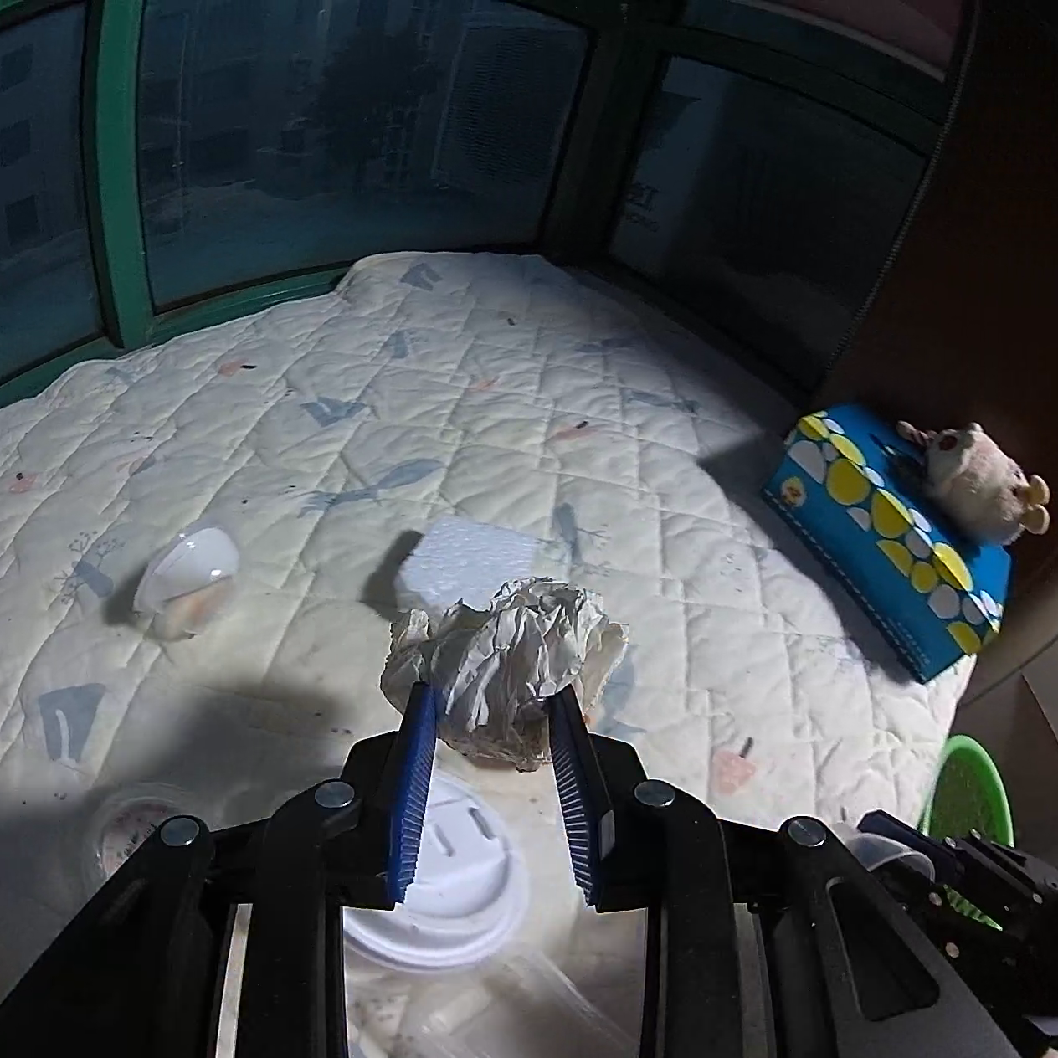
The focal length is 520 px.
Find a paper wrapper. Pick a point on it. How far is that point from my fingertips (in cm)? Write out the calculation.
Where the fingertips would meet: pixel (486, 703), depth ≈ 13.1 cm
Paper wrapper: pixel (541, 636), depth ≈ 12.1 cm
Ahead = object depth − fingertip depth = 12.1 − 13.1 = -1.0 cm
Right of the fingertips ≈ 1.3 cm
Down from the fingertips ≈ -1.9 cm
Straight-line distance = √(ahead² + right² + down²) = √((-1.0)² + 1.3² + (-1.9)²) = 2.5 cm
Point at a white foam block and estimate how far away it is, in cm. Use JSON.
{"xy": [463, 561], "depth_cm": 26.7}
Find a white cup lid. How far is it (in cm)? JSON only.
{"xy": [463, 908], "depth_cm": 15.1}
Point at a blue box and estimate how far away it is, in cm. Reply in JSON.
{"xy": [844, 485], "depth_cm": 30.9}
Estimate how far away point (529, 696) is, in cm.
12.1
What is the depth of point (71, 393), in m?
0.331
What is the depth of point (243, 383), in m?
0.373
